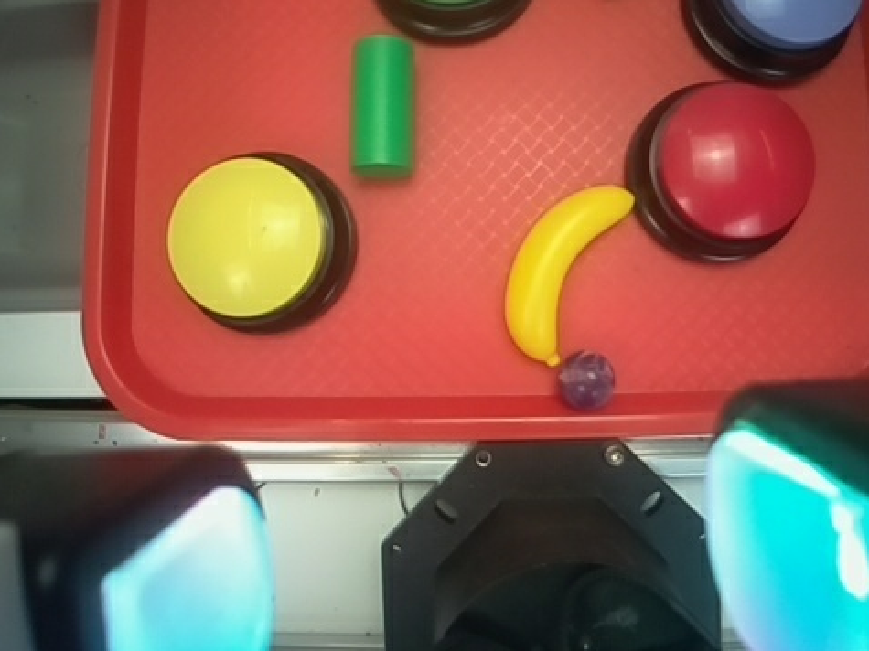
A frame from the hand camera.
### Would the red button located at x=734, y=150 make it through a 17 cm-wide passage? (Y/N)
Y.

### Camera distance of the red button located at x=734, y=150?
Around 0.265 m.

